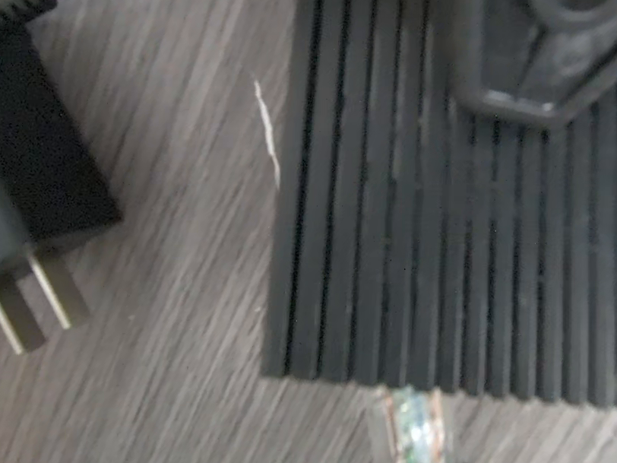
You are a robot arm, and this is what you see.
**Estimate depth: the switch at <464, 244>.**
6.8 cm

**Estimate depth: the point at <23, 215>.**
10.9 cm

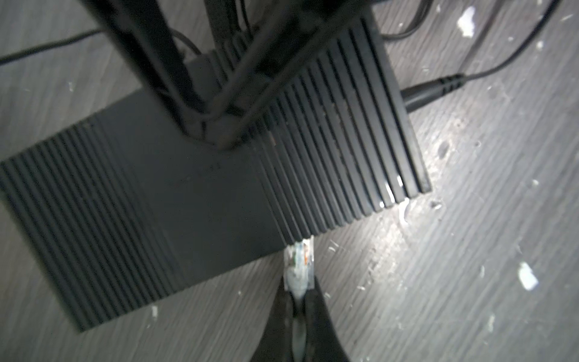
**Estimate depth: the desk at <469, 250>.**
9.1 cm

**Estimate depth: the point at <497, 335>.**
9.2 cm

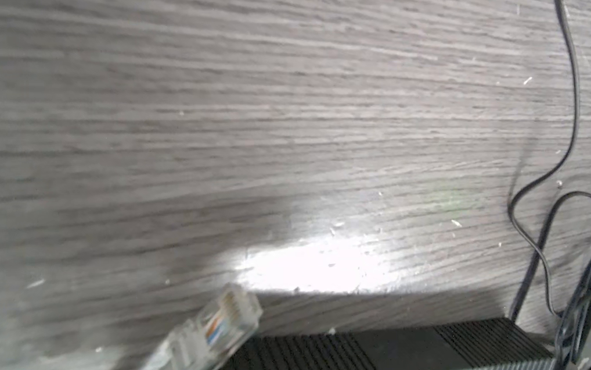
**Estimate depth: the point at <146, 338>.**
11.1 cm

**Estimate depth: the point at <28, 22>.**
8.5 cm

